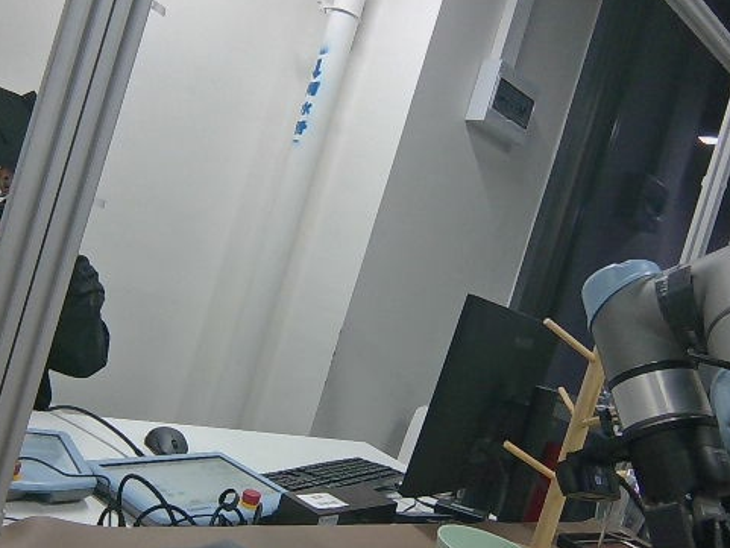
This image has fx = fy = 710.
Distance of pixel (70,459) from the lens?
105.0 cm.
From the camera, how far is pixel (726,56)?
135.8 cm.
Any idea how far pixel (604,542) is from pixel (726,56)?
91.3 cm.
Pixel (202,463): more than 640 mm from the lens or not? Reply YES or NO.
YES.
